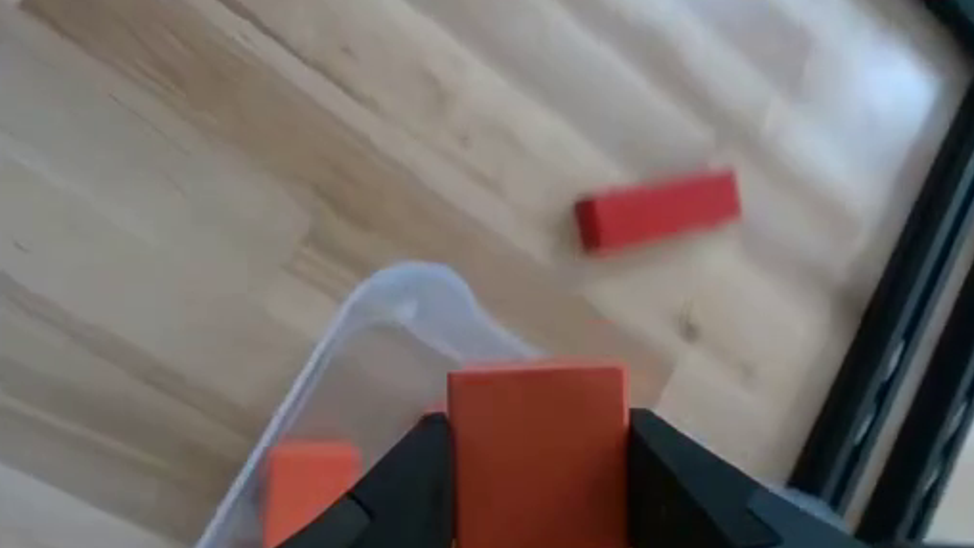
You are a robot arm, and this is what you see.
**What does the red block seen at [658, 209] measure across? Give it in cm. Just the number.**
2.5

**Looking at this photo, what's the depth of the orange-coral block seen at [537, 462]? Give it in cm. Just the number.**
9.7

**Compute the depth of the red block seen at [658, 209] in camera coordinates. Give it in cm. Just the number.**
27.3

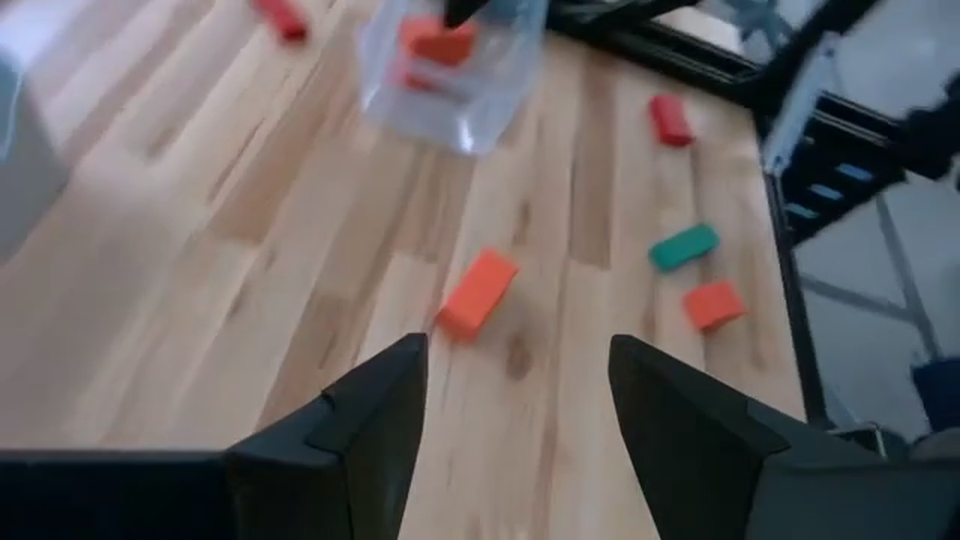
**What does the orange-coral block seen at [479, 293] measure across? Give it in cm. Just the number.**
3.0

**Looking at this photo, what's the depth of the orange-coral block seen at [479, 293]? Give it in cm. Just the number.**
33.4

